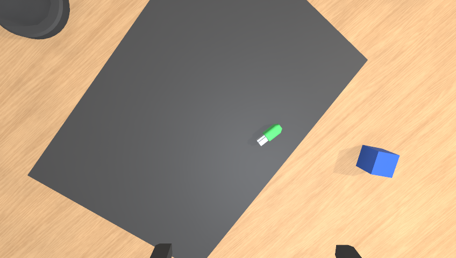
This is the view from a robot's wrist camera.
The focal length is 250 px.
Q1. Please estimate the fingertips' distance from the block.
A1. 15.1 in

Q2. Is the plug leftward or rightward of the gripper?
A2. Right

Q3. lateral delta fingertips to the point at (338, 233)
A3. Right by 7.8 in

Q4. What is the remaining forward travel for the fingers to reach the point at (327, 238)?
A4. 12.7 in

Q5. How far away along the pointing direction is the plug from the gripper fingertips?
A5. 11.8 in

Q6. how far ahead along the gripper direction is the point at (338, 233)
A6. 12.8 in

